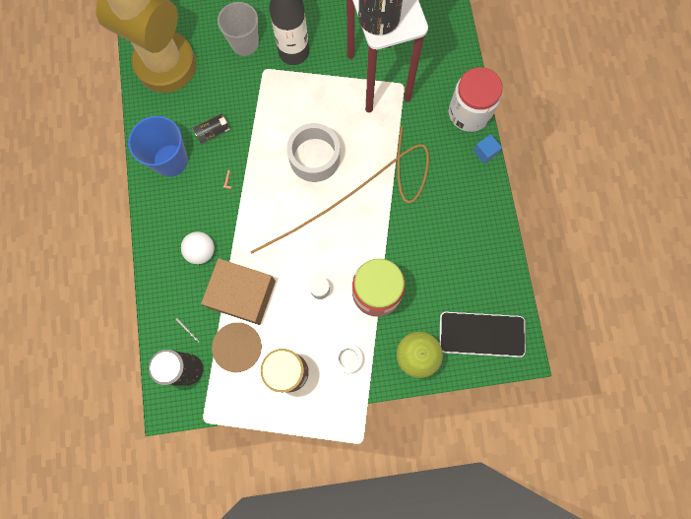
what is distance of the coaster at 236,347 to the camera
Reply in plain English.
Along the camera's viewing axis, the coaster at 236,347 is 103 cm out.
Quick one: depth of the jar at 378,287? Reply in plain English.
In this image, the depth of the jar at 378,287 is roughly 95 cm.
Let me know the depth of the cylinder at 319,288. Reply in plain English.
The distance between the lens and the cylinder at 319,288 is 101 cm.
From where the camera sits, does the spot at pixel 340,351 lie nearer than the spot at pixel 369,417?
Yes
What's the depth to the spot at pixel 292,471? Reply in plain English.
In camera coordinates, the spot at pixel 292,471 has a depth of 179 cm.
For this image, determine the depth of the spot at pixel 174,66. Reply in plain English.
The camera is separated from the spot at pixel 174,66 by 111 cm.
